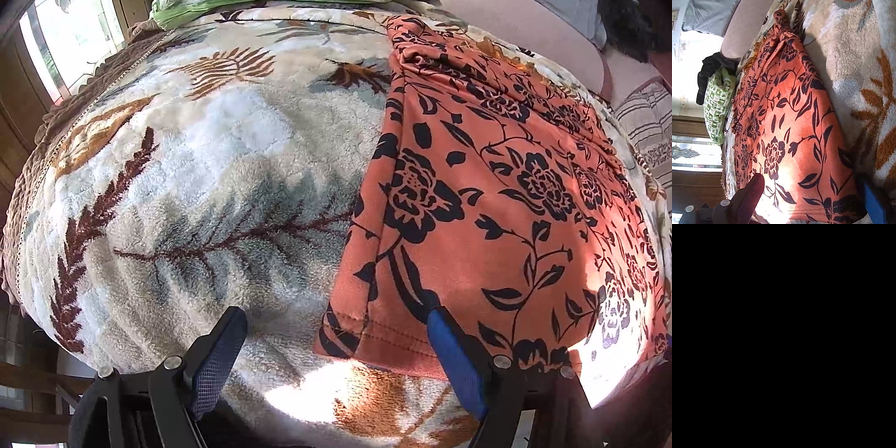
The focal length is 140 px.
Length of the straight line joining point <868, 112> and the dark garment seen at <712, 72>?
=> 0.927 metres
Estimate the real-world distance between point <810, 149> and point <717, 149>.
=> 1.455 metres
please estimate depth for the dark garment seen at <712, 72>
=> 0.799 metres
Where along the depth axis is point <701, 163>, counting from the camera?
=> 1.164 metres
